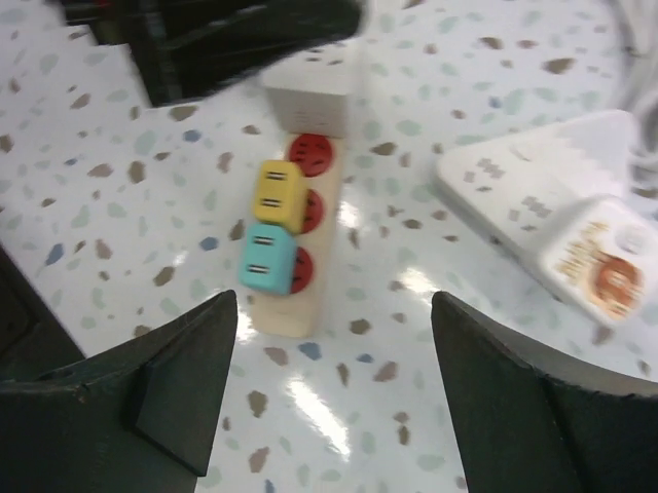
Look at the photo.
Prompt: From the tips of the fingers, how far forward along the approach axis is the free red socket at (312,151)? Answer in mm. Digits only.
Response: 174

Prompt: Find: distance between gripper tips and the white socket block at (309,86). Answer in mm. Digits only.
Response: 161

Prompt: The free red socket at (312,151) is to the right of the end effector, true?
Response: nope

